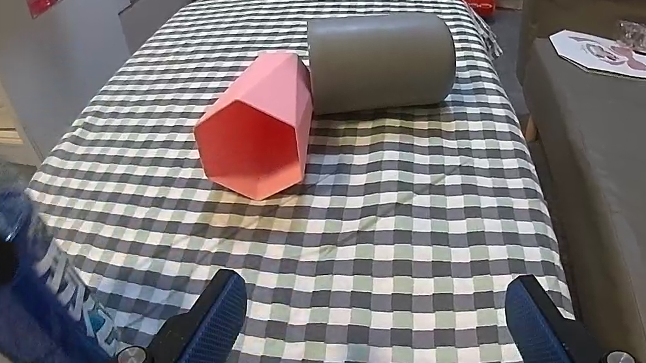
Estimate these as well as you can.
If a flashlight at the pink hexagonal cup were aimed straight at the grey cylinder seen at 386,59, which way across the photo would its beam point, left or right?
Right.
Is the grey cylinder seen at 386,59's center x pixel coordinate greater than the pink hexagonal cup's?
Yes.
